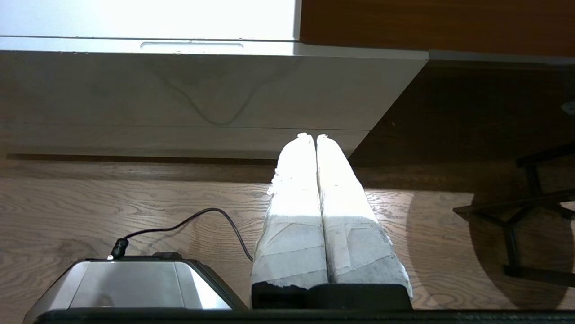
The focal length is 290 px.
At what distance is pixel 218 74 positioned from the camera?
37.8 cm

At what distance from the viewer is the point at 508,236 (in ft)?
2.642

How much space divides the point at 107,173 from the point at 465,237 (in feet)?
3.588

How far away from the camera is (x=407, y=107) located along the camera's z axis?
0.925 m

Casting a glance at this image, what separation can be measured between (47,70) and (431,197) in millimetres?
915

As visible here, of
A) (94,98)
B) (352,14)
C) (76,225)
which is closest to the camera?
(352,14)

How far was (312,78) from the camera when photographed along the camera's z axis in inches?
15.18

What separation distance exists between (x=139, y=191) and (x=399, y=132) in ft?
2.697

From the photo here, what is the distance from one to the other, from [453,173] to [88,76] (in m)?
0.925

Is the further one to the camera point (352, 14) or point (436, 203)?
point (436, 203)

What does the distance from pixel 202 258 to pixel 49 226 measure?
18.68 inches

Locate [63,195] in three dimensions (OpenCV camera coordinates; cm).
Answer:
(-69.8, 10.0, 86.8)

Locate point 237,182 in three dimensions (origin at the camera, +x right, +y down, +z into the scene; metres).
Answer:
(-0.164, 0.060, 0.880)

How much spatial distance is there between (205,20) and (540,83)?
109.5 cm

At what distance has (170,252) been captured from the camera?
0.805 meters

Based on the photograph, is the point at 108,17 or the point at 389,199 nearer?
the point at 108,17

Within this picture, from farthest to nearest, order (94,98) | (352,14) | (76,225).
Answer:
(76,225)
(94,98)
(352,14)

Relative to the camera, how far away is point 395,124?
91.4cm

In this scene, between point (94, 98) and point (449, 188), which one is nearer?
point (94, 98)

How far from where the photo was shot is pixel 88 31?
337 millimetres

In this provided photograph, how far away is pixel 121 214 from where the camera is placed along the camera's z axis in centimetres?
85.7

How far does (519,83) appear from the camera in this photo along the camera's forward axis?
939mm

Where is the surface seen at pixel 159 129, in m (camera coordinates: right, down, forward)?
(-0.267, -0.068, 0.579)
